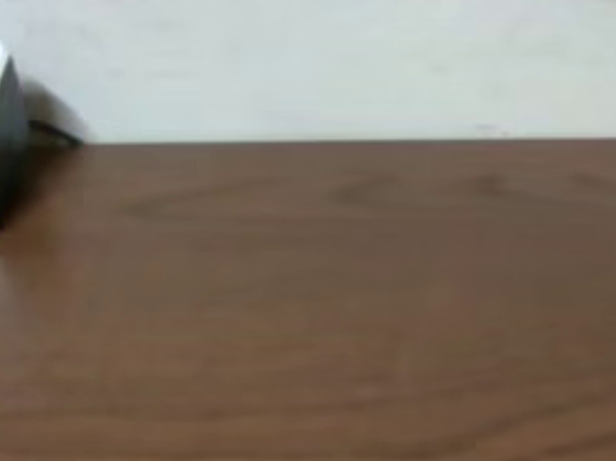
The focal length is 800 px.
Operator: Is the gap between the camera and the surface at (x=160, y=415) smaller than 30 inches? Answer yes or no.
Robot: Yes
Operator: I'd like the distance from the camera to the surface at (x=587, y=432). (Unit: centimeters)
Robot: 33.0 centimeters
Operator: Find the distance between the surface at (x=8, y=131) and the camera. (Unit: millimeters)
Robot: 558 millimeters
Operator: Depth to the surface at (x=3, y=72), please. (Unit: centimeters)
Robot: 54.2 centimeters
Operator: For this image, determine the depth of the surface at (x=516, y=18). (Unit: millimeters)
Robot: 562 millimeters
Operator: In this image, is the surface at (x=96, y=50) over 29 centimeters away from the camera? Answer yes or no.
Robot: Yes
